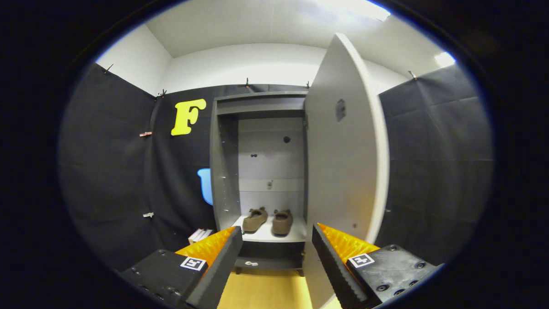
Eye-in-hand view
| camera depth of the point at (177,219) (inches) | 31.4 |
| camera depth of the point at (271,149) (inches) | 30.3 |
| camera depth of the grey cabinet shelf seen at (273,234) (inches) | 20.2 |
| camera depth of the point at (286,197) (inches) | 29.5 |
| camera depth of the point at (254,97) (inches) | 19.6 |
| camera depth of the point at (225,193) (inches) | 22.3 |
